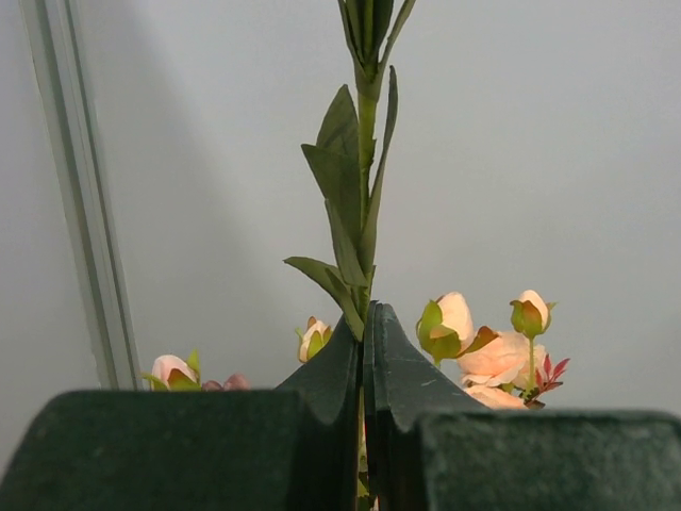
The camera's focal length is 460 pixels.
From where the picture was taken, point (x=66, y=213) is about 18 inches away.
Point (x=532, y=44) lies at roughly 17 inches from the camera.
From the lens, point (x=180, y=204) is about 19 inches away.
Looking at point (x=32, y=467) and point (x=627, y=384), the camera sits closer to point (x=32, y=467).
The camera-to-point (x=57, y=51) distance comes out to 17 inches.
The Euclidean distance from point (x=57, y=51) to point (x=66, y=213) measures 6 inches.
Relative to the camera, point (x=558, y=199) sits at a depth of 18 inches.
